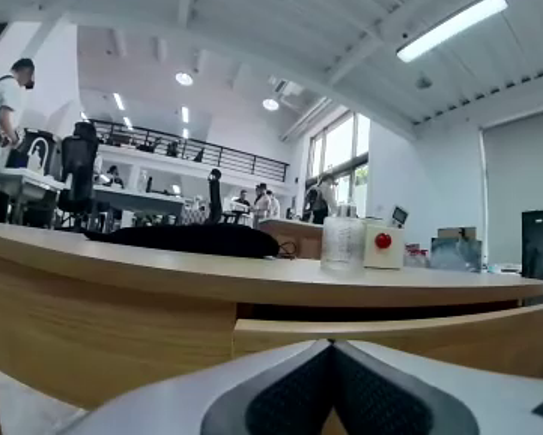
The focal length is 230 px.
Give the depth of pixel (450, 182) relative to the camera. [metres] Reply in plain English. Pixel (450, 182) is at a depth of 2.80 m.
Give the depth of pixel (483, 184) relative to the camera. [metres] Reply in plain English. Pixel (483, 184) is at a depth of 2.32 m.
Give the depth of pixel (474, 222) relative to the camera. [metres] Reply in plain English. Pixel (474, 222) is at a depth of 2.35 m.
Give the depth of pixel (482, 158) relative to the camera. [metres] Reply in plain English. Pixel (482, 158) is at a depth of 2.37 m.
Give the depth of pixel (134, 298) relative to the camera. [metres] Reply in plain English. Pixel (134, 298) is at a depth of 0.15 m.
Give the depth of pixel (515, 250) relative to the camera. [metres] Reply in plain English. Pixel (515, 250) is at a depth of 1.85 m.
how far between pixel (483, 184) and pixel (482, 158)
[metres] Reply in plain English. The distance of pixel (483, 184) from pixel (482, 158) is about 0.41 m.
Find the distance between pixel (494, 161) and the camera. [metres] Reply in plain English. The picture puts pixel (494, 161) at a depth of 2.25 m.
